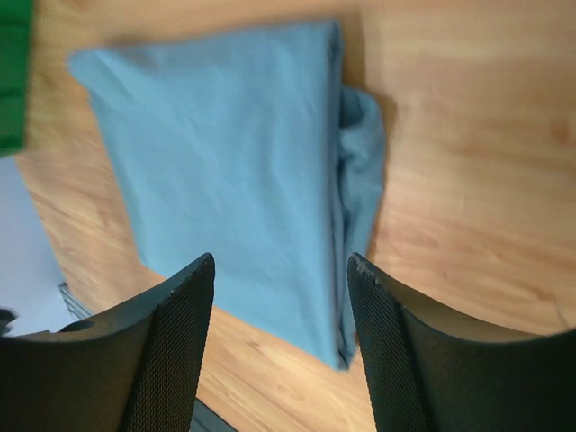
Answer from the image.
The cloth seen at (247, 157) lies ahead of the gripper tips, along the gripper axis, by 3 inches.
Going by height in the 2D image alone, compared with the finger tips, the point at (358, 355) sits lower.
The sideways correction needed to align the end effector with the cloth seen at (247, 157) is 1 inch left.
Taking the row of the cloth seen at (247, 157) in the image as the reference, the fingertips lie below it.
